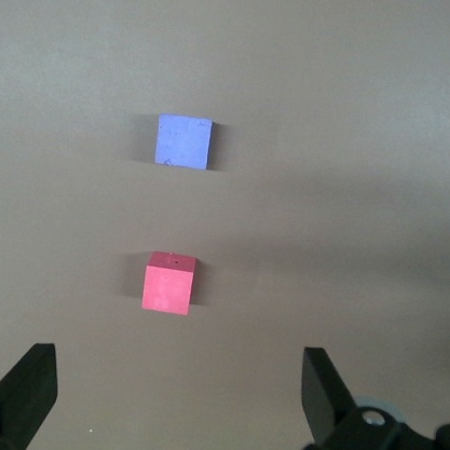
- To crop the purple-blue cube at (182, 142) out of the photo while keeping the pinkish-red cube at (168, 284), which edge should you trim from: top or bottom?
A. bottom
B. top
- B
- Using the usual image convention with the origin at the top-left corner, which has a greater row index: the pinkish-red cube at (168, 284) or the purple-blue cube at (182, 142)?
A. the pinkish-red cube
B. the purple-blue cube
- A
